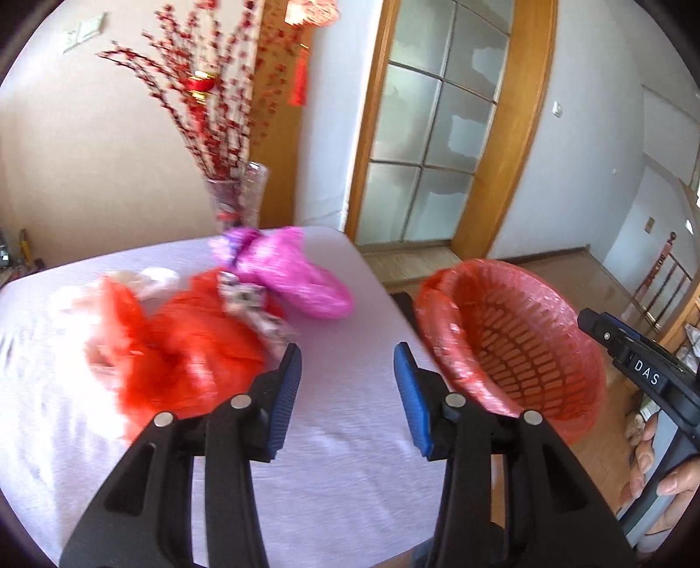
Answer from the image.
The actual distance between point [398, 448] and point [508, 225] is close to 1714 mm.
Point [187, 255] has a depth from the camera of 301 mm.
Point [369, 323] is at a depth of 262 mm.
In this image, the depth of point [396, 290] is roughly 1380 mm.
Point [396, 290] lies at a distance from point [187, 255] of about 1173 mm.
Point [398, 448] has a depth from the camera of 169 mm.
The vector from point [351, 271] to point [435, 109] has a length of 1249 mm.
